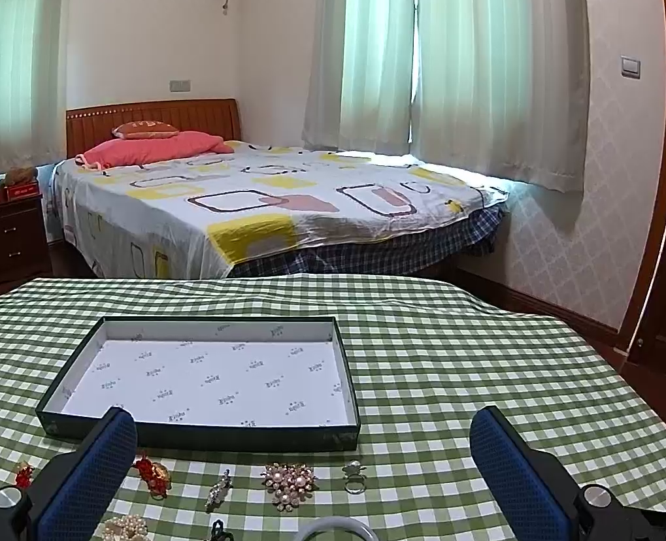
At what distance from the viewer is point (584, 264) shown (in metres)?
1.58

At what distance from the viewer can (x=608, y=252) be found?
148.5cm

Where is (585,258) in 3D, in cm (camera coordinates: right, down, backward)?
(114.7, -7.3, -156.7)

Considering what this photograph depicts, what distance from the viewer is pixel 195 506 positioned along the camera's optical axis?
284mm

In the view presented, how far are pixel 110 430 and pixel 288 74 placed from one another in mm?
2865

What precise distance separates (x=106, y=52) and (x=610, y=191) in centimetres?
307.6

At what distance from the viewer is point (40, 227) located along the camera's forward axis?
1.88 meters

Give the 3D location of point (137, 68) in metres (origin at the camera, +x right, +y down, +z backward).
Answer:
(-1.365, -1.484, -2.394)

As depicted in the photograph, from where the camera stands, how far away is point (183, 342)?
519 mm

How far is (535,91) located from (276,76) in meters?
1.84

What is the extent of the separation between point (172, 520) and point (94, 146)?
8.772 feet

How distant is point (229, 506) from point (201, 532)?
0.04 m

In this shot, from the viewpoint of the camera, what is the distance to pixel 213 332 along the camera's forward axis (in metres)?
0.53

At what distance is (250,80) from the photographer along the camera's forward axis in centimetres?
285.6

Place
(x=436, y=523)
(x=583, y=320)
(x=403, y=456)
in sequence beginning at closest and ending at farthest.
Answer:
(x=436, y=523)
(x=403, y=456)
(x=583, y=320)

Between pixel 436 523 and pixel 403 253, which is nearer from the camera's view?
pixel 436 523

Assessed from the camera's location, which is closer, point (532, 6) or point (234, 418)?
point (234, 418)

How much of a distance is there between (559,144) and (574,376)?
4.366 feet

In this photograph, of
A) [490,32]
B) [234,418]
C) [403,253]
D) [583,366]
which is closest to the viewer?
[234,418]

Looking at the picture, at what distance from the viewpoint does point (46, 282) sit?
726mm

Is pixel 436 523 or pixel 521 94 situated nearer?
pixel 436 523

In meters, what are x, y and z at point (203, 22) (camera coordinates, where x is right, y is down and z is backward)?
(-0.969, -1.978, -2.624)

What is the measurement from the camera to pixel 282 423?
0.39 metres
